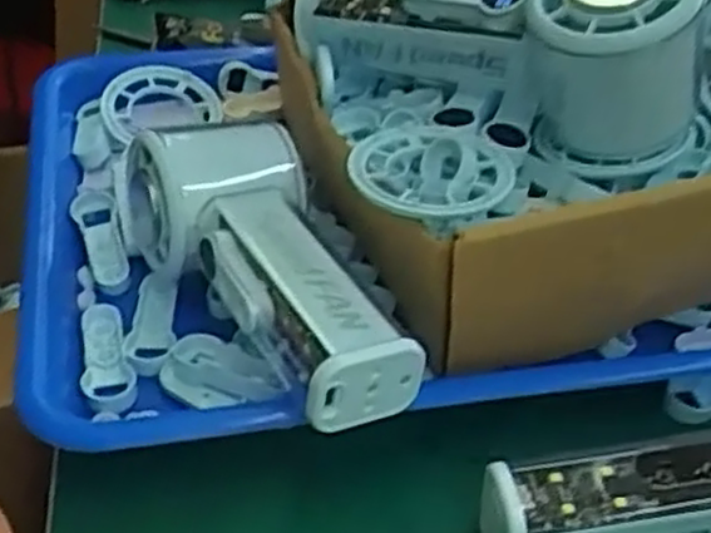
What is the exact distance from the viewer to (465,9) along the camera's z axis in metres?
0.345

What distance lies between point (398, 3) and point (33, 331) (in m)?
0.185

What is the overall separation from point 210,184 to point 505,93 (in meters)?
0.118

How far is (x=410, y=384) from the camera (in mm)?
299

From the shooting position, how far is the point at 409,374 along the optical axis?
296 mm

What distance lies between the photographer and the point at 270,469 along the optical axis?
0.305 meters

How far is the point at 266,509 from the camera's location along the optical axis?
0.994ft

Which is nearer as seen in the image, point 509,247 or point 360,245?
point 509,247

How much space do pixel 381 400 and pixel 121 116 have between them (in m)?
0.236

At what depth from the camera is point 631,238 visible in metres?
0.317

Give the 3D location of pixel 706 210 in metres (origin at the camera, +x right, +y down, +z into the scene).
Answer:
(0.118, -0.019, 0.316)

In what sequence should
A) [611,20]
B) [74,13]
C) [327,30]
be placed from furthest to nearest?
[74,13], [327,30], [611,20]

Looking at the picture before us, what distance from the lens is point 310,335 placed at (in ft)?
0.961

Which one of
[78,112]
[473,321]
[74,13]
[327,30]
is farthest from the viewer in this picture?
[74,13]

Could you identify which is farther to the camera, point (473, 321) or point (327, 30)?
point (327, 30)

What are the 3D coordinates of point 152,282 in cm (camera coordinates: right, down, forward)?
(-8.3, 0.7, 37.7)

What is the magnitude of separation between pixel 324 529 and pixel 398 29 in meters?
0.188

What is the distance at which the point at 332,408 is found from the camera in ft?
0.941

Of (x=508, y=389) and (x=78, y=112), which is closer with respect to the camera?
(x=508, y=389)

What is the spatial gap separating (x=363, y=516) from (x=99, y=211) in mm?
184

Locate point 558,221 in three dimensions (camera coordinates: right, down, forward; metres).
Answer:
(0.066, -0.014, 0.304)

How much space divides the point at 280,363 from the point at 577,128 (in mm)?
152

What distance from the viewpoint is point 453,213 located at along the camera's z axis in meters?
0.310
